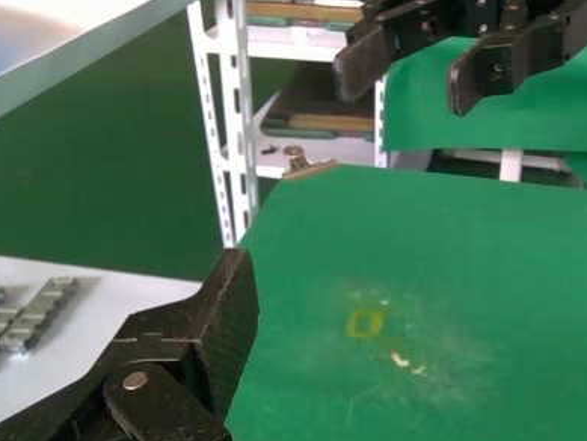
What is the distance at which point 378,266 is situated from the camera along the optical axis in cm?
66.8

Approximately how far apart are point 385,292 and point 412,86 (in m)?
0.805

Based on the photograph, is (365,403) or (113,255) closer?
(365,403)

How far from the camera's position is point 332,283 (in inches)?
25.56

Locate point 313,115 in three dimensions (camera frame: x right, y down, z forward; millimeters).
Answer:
(66, -312, 1979)

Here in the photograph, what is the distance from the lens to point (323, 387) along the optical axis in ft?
1.754

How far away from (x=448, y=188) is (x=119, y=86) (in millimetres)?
2541

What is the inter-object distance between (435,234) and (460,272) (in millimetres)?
71

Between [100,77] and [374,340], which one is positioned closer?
[374,340]

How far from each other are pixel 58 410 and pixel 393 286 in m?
0.549

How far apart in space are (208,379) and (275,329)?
0.476m

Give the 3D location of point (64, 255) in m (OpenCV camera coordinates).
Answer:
(-0.650, 0.104, 2.063)

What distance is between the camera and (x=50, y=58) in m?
0.452

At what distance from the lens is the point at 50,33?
0.516 meters

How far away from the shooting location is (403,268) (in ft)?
2.184

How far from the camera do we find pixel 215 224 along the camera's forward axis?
7.041 ft

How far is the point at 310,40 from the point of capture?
156.2 centimetres

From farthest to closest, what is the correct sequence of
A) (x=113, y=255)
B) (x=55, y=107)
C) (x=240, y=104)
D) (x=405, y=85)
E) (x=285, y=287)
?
1. (x=55, y=107)
2. (x=113, y=255)
3. (x=405, y=85)
4. (x=240, y=104)
5. (x=285, y=287)

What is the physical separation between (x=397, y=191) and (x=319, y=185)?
0.097 meters

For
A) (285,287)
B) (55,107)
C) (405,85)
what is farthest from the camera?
(55,107)

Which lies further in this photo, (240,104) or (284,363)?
(240,104)

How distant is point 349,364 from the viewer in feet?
1.818

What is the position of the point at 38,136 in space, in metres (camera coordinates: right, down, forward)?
(-0.945, -0.318, 2.710)
